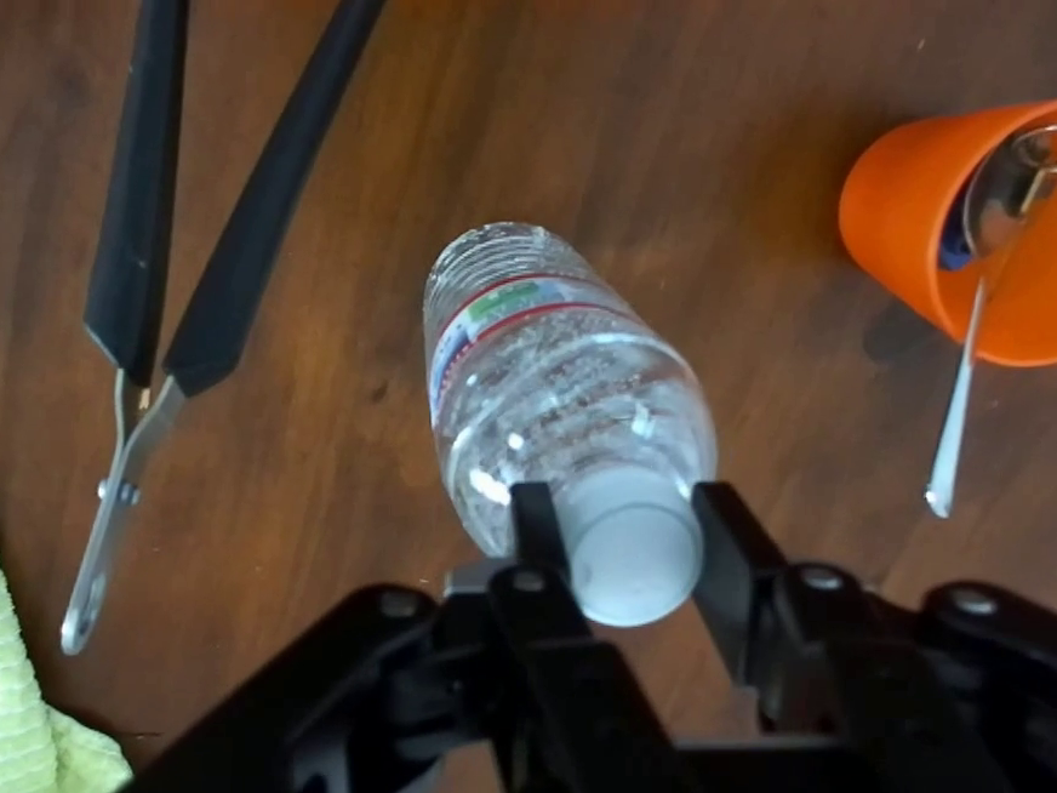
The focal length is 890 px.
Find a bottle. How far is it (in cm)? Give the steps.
Location: (569, 404)
Edges: (464, 524), (654, 334)
Apparent span = sqrt((654 - 464)^2 + (524 - 334)^2) = 269 px
True span: about 5.9 cm
Depth = focal length * true span / apparent span = 890 * 5.9 / 269 = 19.5 cm
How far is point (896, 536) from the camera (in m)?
0.388
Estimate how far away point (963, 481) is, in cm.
37.9
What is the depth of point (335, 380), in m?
0.342
